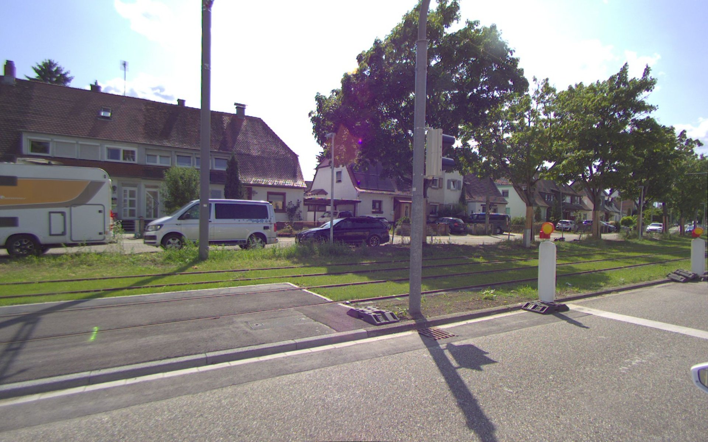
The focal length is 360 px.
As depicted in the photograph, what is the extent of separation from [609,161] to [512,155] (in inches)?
500

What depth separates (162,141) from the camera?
26150 millimetres

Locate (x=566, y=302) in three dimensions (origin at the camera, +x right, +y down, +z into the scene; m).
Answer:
(4.02, 1.46, 6.97)

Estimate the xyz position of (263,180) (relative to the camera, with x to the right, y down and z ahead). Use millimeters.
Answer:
(-7202, -3233, 28020)

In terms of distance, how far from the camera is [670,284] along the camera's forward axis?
9229 mm

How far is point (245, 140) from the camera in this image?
2978 centimetres

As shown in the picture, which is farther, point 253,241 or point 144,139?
point 144,139

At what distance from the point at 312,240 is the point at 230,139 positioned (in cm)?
1928

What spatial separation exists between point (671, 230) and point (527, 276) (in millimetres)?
48023

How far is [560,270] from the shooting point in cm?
1120

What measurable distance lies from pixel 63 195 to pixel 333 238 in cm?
865

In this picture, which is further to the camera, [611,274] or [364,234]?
[364,234]

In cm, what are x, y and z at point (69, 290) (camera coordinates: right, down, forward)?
(-555, 124, 702)

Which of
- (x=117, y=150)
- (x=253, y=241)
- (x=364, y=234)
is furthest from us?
(x=117, y=150)

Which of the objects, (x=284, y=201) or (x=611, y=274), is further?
(x=284, y=201)

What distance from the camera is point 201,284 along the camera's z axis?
25.4ft

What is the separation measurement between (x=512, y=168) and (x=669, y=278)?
49.9 feet

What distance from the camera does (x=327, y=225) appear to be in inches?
581

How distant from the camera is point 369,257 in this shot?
1347 cm

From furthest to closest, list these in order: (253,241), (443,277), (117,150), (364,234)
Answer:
1. (117,150)
2. (364,234)
3. (253,241)
4. (443,277)

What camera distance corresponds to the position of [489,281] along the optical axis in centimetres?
926

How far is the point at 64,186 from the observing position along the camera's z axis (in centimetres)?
1108

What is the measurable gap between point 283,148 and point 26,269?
2371 cm
